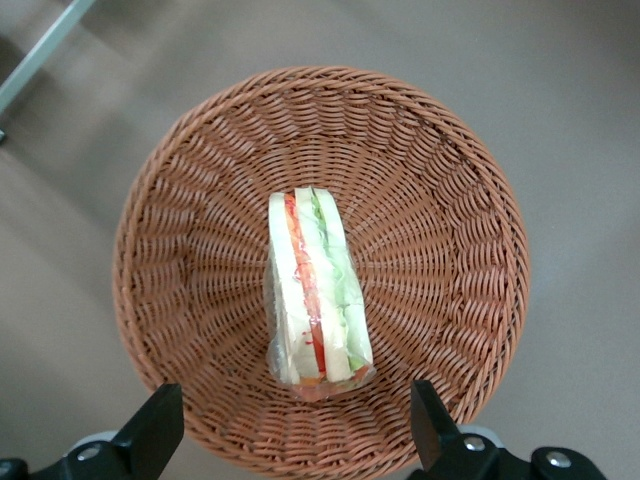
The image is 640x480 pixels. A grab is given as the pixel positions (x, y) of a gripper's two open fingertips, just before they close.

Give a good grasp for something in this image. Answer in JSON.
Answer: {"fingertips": [[260, 326], [386, 307]]}

